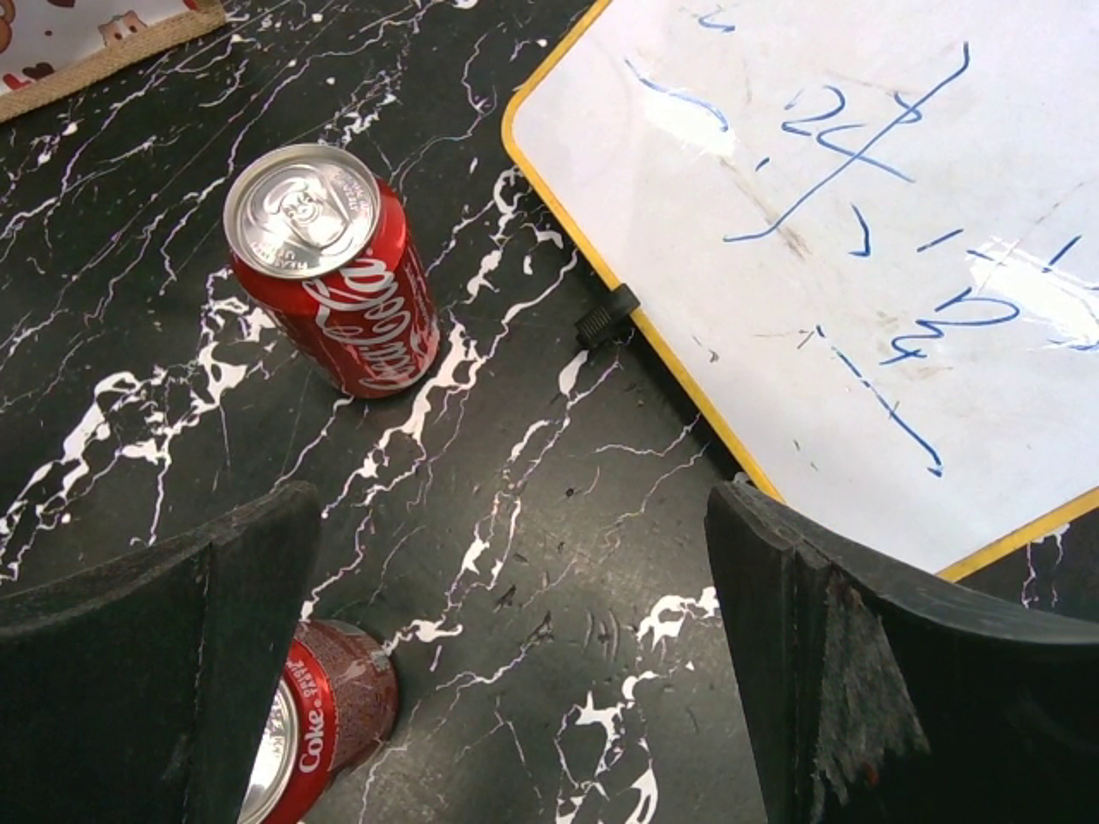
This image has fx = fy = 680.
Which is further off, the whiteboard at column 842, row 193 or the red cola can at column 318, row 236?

Comparing the red cola can at column 318, row 236 and the whiteboard at column 842, row 193, the more distant object is the whiteboard.

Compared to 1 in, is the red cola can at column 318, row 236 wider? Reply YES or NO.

YES

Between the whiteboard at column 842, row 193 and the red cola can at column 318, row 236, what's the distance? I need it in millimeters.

The vector from the whiteboard at column 842, row 193 to the red cola can at column 318, row 236 has a length of 206 mm.

